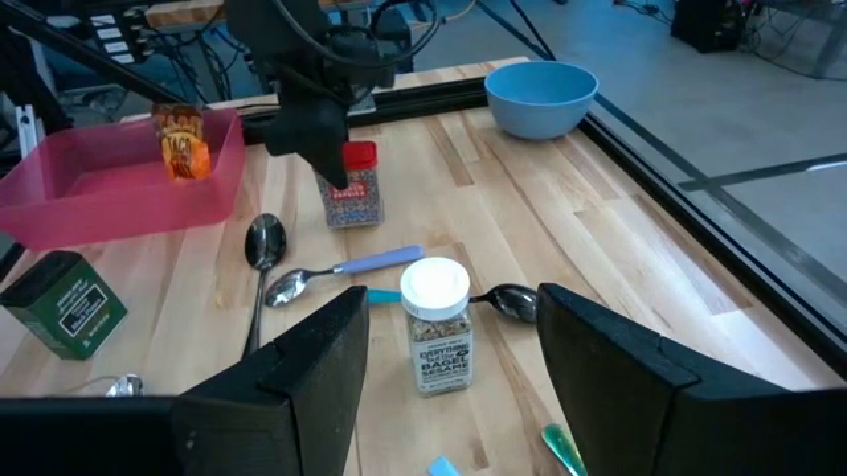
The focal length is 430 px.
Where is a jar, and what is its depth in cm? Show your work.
Pixel: (433, 282)
Edges: (408, 327), (470, 323)
Span in the image = sqrt((470 - 408)^2 + (327 - 323)^2) = 62 px
True span ≈ 4.1 cm
Depth = focal length * true span / span in the image = 430 * 4.1 / 62 = 28.4 cm
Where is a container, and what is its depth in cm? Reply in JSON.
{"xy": [543, 91], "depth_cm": 64.1}
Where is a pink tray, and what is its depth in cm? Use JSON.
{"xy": [130, 200], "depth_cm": 46.6}
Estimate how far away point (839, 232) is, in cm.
162.9
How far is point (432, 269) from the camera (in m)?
0.29
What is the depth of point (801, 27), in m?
2.65
